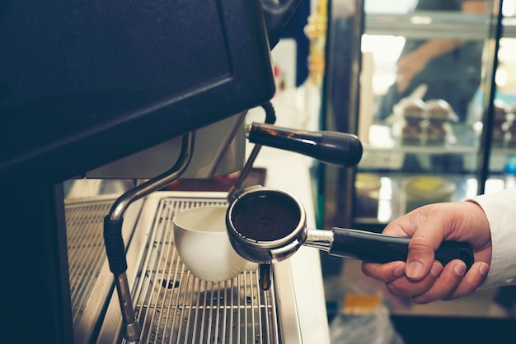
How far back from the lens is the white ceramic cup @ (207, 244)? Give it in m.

It's 0.749 meters away.

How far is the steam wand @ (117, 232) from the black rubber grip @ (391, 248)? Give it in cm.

24.9 centimeters or so.

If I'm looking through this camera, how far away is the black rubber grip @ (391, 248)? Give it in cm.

It's about 69.5 centimeters away.

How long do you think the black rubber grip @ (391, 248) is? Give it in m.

0.127 meters end to end.

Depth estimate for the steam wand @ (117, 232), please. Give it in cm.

Its depth is about 62.2 centimeters.

